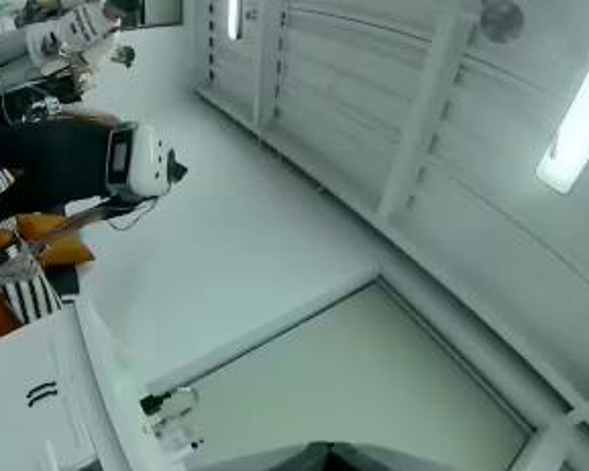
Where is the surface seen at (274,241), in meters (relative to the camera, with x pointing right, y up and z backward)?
(-0.150, -0.043, -2.258)

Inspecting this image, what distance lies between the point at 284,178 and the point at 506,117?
1.96m

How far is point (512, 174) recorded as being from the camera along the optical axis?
5.075 ft

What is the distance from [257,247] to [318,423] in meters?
1.24

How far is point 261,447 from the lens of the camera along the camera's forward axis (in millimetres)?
1318

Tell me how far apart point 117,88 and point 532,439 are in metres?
5.54

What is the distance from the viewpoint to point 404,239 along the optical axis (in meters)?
2.15

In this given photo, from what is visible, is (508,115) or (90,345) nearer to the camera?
(90,345)

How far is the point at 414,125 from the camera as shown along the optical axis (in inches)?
71.55

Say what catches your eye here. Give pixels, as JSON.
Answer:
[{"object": "cabinet", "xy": [37, 404]}]

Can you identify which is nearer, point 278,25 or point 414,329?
point 414,329

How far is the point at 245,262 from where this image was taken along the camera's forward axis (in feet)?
6.78

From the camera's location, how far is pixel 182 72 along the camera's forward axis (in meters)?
4.20

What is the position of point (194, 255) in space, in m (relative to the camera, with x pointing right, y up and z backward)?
(-0.679, -0.127, -2.068)

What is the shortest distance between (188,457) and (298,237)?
161.6 cm

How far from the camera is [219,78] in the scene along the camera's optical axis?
4352mm

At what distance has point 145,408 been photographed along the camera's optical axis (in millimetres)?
1182

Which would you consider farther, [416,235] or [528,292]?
[416,235]
